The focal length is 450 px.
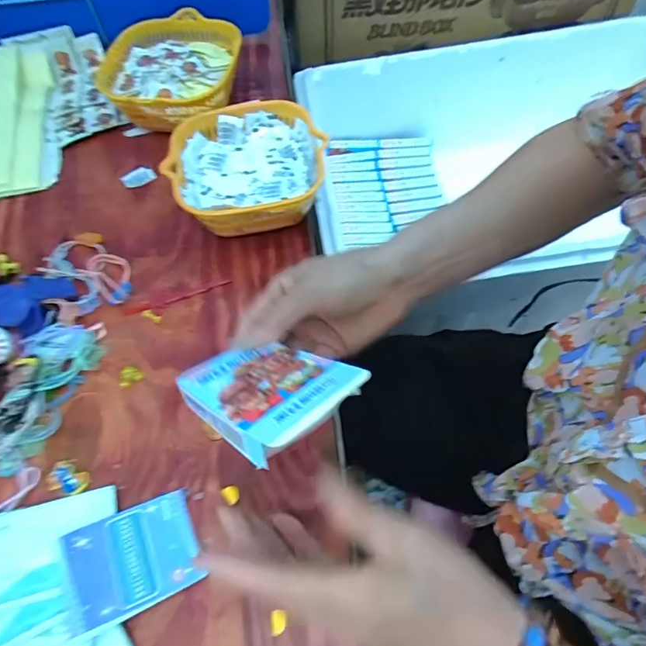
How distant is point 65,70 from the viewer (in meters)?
0.552

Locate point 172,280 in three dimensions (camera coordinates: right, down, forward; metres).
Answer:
(-0.142, -0.040, 0.420)

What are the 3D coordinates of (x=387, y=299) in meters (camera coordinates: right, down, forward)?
(0.044, -0.016, 0.315)

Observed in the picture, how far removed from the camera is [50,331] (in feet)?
1.274

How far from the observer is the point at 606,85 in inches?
30.00

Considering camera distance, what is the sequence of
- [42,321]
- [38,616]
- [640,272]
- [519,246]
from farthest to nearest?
1. [42,321]
2. [519,246]
3. [38,616]
4. [640,272]

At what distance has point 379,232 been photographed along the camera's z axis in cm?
71.9

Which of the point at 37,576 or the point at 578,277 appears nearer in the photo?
the point at 37,576

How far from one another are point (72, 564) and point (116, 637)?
2.15 inches

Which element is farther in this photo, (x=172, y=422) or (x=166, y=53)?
(x=166, y=53)

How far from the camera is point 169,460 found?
343 mm

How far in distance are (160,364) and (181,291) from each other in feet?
0.240

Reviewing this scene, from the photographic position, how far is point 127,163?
502mm

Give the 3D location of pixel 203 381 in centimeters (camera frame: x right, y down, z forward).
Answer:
(-7.4, 3.6, 27.8)

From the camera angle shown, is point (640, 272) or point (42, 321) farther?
point (42, 321)

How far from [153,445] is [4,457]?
0.368 ft

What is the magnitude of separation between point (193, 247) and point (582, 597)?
408mm

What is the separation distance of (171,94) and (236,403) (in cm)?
39.8

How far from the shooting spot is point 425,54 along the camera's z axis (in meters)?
0.692

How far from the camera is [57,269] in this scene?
0.419 metres

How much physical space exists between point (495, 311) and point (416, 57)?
41.3 cm

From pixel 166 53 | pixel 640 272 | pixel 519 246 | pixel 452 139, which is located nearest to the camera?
pixel 640 272

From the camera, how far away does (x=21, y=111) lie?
510 millimetres
